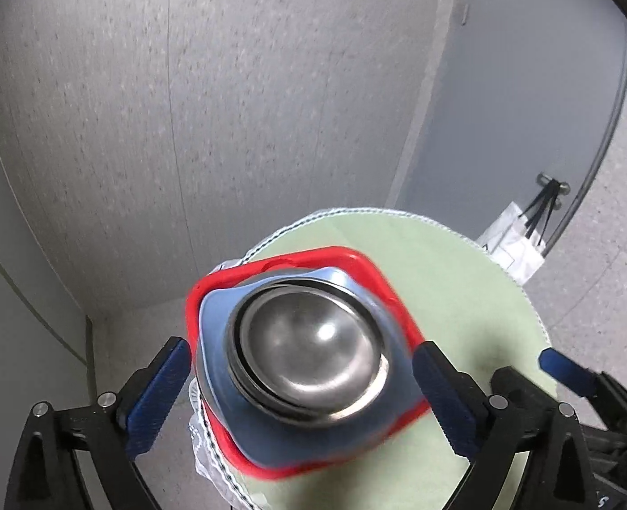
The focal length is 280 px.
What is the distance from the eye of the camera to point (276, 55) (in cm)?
63.5

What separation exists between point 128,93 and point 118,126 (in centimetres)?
9.8

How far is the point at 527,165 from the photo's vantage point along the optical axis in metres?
0.648

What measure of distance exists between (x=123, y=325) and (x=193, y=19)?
124.1cm

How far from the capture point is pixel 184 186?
31.87 inches

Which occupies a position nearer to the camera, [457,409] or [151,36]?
[457,409]

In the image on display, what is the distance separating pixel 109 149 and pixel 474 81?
117.7 cm

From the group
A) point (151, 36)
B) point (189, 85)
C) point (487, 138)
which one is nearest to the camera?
point (151, 36)

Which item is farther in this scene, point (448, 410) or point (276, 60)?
point (276, 60)

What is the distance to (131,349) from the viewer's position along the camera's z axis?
3.273ft

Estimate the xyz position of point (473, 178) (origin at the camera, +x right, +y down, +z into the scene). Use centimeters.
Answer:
(59.5, -27.7, 87.8)

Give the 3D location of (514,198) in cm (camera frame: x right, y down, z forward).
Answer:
(67.5, -18.3, 73.8)

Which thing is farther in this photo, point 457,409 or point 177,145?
point 177,145

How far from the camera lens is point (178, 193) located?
32.08 inches

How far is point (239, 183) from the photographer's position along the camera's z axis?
919 mm

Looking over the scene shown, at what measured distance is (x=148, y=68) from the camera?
0.481m

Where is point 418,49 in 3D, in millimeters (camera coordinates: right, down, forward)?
(411, -775, 786)

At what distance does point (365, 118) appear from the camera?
3.153 ft

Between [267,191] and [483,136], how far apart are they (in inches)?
32.26

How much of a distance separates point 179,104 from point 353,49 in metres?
0.570

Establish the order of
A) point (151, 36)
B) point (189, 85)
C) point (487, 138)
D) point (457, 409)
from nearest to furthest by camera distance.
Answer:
point (457, 409) → point (151, 36) → point (189, 85) → point (487, 138)

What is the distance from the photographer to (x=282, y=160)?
93.7 cm

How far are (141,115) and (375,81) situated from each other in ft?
2.577
